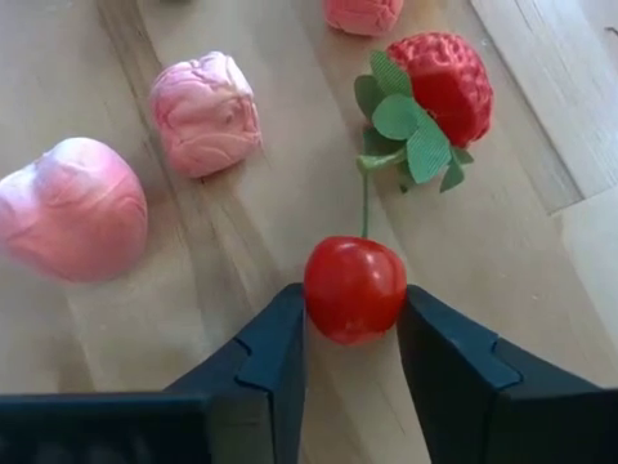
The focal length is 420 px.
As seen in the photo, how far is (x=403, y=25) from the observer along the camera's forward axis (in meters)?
0.13

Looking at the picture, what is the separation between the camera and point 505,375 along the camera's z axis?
0.06m

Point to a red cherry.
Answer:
(354,286)

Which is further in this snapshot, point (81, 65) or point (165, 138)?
point (81, 65)

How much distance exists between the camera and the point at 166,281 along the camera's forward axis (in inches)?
4.44

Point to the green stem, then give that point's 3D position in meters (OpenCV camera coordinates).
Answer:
[366,205], at (0.016, -0.007, 0.117)

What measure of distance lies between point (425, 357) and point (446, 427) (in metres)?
0.01

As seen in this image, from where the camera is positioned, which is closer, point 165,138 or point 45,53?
point 165,138

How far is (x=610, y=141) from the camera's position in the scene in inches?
4.83

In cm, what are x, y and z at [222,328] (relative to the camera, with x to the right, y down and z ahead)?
(-2.3, 2.5, 11.1)

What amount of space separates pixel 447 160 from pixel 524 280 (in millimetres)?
47

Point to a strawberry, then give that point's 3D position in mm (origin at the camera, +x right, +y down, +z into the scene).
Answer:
[435, 88], at (29, -33, 96)

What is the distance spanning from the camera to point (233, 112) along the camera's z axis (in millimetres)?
102

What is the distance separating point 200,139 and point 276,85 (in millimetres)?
35

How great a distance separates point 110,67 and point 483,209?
0.12 meters

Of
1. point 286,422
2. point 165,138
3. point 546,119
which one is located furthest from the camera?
point 546,119

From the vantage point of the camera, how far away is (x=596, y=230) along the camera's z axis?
0.12 metres

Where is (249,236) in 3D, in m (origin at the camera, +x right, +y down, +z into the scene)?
(-0.016, 0.001, 0.115)

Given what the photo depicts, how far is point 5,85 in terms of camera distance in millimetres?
123

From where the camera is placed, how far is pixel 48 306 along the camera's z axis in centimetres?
11.1
